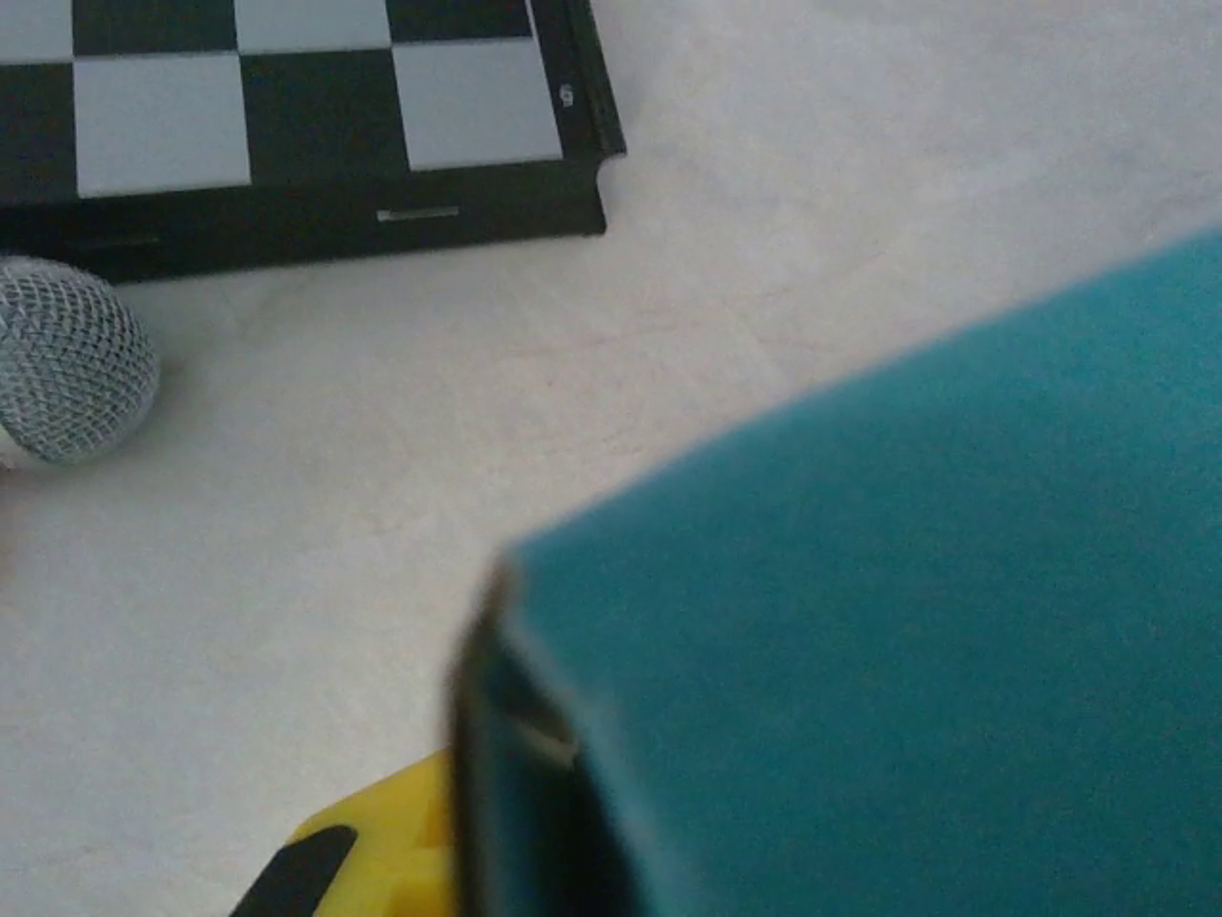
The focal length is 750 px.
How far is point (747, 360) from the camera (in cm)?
23.9
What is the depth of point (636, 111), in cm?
25.9
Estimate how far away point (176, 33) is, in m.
0.196
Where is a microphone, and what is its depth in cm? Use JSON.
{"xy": [69, 383], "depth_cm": 17.1}
